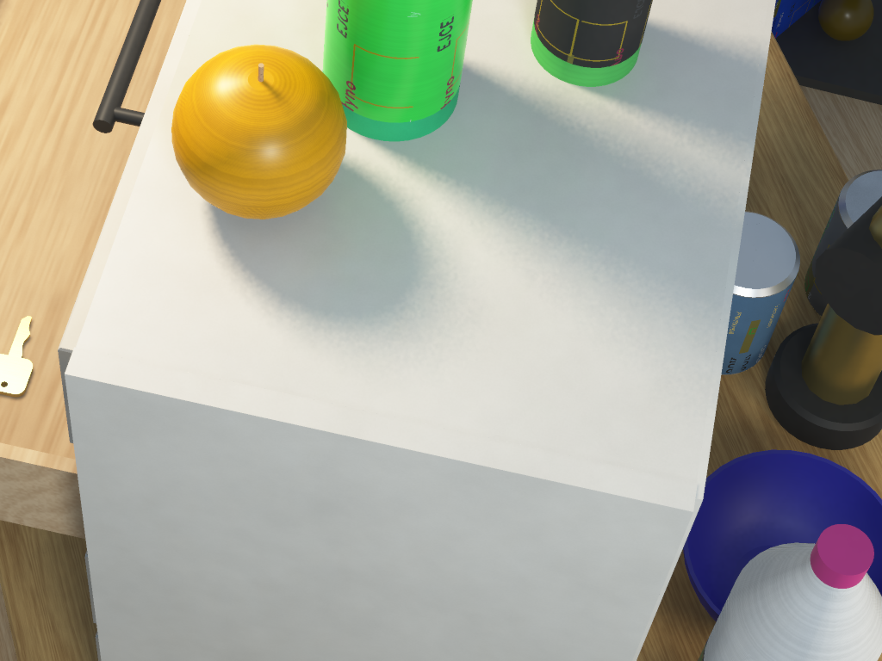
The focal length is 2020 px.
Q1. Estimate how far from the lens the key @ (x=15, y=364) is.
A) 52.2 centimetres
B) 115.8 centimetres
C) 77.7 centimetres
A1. B)

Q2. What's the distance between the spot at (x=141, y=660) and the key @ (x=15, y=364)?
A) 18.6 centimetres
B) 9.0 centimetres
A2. A)

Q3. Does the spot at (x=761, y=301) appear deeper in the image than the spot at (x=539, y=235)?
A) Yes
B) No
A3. A)

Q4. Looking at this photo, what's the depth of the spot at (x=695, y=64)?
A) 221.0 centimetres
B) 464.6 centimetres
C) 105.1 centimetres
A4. C)

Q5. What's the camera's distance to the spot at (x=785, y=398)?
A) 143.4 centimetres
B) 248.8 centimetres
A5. A)

